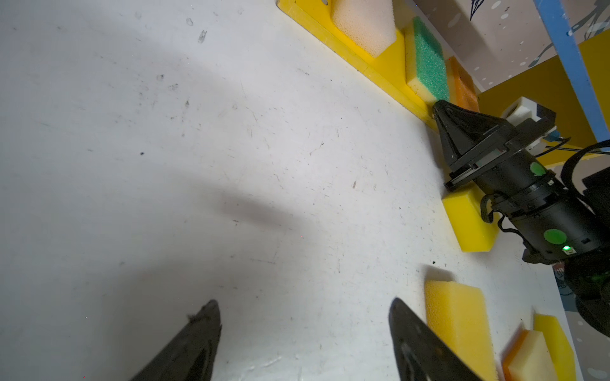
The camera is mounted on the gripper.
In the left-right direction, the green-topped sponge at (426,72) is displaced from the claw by 16.6 cm right.
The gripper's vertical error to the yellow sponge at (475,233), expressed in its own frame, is 8.1 cm down.
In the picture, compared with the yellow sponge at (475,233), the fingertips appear lower.
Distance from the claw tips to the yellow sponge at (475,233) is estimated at 27.5 cm.
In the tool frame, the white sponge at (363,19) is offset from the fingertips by 6.2 cm right, 13.1 cm up and 19.7 cm forward.
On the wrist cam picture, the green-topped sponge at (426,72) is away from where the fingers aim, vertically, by 8.6 cm up.
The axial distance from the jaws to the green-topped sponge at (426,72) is 25.1 cm.
